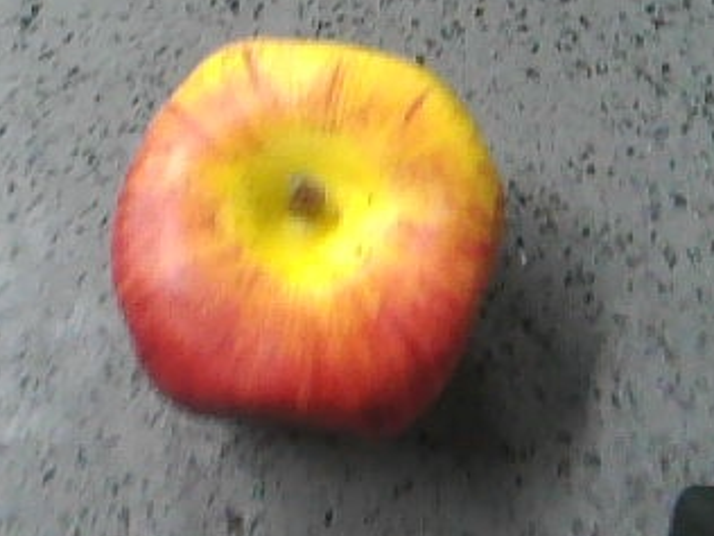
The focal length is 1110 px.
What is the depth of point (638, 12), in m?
0.259
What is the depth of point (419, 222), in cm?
17.5
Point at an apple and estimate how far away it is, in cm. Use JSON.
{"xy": [308, 227], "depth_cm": 17.9}
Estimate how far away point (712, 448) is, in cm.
23.0
